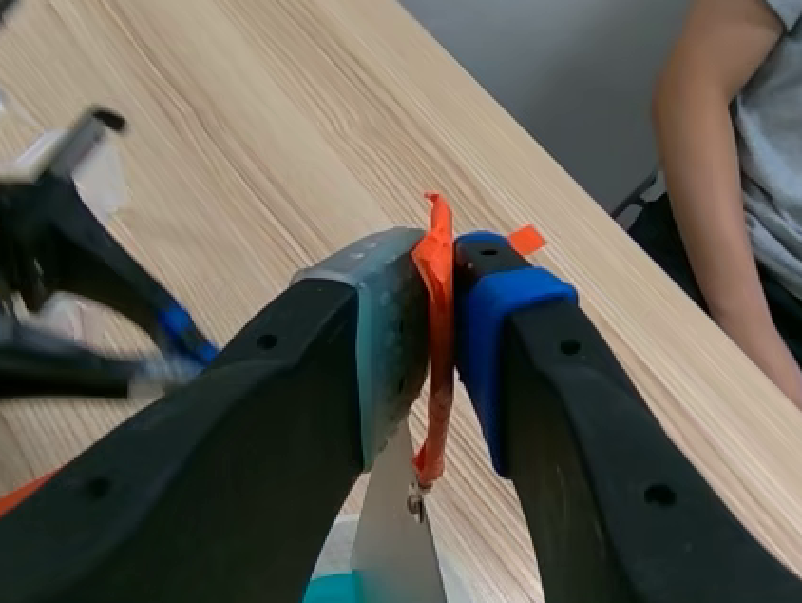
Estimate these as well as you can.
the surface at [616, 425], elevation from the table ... 33 cm
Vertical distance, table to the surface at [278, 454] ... 31 cm
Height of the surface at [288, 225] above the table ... 0 cm
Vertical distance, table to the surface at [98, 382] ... 12 cm
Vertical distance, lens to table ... 40 cm
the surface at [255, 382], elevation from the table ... 32 cm
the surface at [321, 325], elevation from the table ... 32 cm
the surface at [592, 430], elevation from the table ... 33 cm
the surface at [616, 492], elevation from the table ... 34 cm
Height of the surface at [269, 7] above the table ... 0 cm
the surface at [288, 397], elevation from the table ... 32 cm
